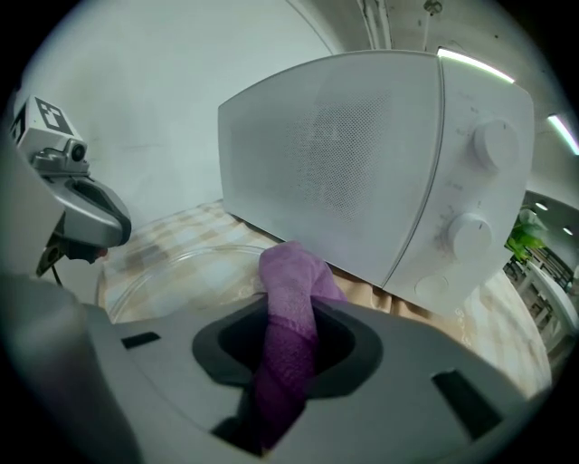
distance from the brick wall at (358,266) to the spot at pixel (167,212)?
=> I can't find the brick wall in this picture.
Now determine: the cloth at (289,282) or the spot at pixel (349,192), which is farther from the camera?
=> The spot at pixel (349,192)
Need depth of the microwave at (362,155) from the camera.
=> 4.3 in
